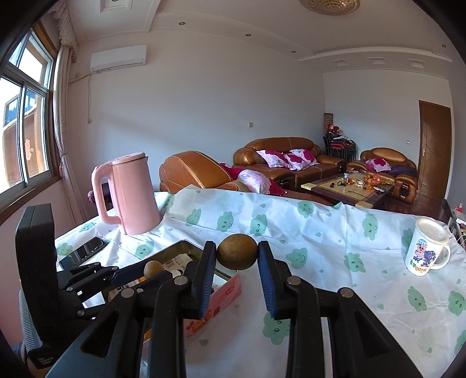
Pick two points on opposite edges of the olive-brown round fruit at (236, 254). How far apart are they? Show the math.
Real span: about 2.6 cm
Opposite edges: (236, 233), (236, 270)
Span in the image = 270 - 233 = 37 px
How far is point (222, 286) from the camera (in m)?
0.223
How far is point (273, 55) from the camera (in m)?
2.663
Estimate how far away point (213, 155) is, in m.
2.679
